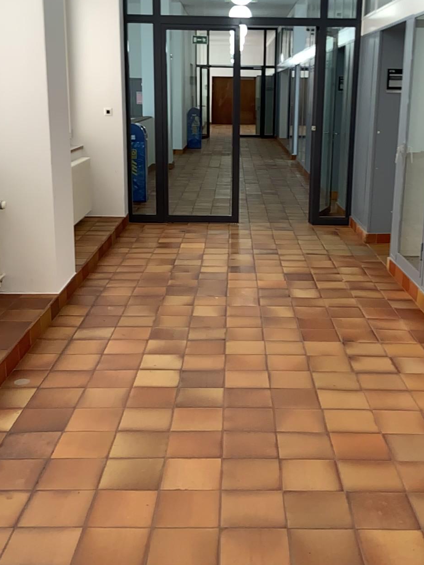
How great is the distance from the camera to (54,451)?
3.23 meters

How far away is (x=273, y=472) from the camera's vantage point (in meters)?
3.07

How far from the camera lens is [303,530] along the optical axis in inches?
105

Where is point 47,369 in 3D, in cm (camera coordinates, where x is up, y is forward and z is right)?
(-49, 412, -92)

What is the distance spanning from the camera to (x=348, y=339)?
463cm

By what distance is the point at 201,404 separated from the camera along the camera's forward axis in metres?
3.71

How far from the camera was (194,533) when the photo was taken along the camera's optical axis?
2651 millimetres

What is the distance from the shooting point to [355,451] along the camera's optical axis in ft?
10.6

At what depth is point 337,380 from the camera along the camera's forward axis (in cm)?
401

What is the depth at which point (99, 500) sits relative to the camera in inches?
113
